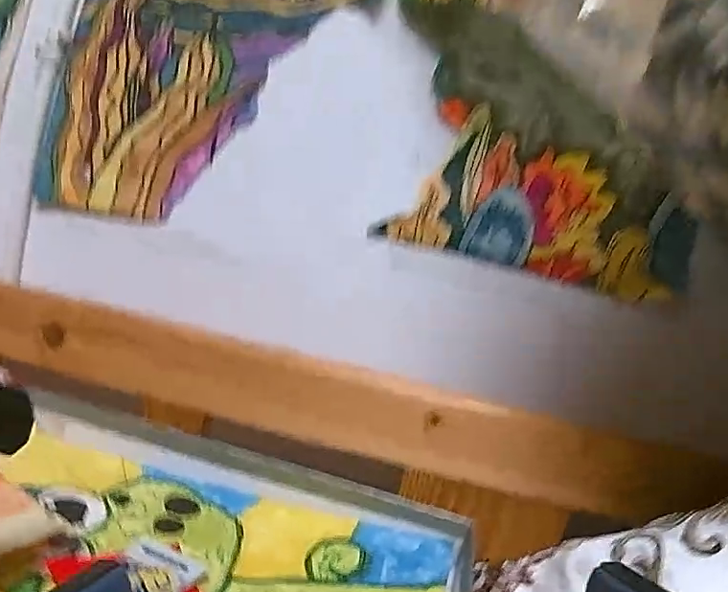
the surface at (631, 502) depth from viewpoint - 438 millimetres
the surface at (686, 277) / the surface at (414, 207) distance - 209 millimetres
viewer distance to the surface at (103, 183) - 543 millimetres
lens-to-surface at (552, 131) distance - 497 millimetres
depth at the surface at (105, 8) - 532 millimetres
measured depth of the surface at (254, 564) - 395 millimetres
